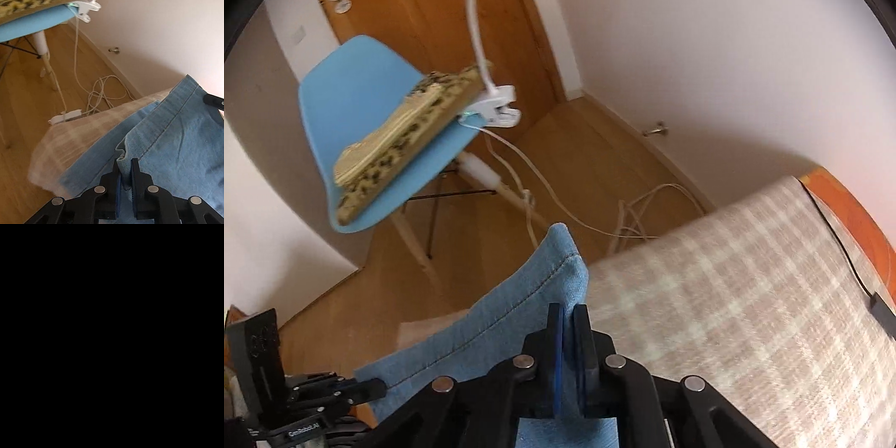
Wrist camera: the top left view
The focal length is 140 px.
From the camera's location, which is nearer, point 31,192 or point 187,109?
point 187,109

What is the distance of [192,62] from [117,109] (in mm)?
529

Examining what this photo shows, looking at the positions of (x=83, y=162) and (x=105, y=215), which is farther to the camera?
(x=83, y=162)

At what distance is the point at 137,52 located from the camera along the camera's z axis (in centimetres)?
74.5

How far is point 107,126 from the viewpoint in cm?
20.1

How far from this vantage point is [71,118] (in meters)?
0.52

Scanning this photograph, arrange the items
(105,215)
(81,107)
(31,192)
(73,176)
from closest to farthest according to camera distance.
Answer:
(105,215), (73,176), (31,192), (81,107)

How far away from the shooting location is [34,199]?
34.5cm

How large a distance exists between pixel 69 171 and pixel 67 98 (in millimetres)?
547

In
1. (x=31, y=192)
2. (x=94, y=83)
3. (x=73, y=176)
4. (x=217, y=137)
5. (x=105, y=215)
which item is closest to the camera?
(x=105, y=215)

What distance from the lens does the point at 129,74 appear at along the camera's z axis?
32.93 inches

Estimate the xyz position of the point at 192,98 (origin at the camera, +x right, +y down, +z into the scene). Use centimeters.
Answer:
(13.6, -2.6, 20.4)

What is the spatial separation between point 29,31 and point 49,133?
20.7 cm

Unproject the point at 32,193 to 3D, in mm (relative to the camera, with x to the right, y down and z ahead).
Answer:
(-284, 265, 356)

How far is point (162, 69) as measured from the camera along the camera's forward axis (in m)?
0.68

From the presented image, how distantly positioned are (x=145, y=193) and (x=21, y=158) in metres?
0.51

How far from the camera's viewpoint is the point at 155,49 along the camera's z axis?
2.171ft

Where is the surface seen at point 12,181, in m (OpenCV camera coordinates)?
(-0.363, 0.225, 0.347)

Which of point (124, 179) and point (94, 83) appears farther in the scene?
point (94, 83)

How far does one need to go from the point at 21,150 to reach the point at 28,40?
799 mm

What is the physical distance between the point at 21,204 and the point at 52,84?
549 mm

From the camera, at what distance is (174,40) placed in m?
0.57

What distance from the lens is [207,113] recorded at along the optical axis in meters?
0.20
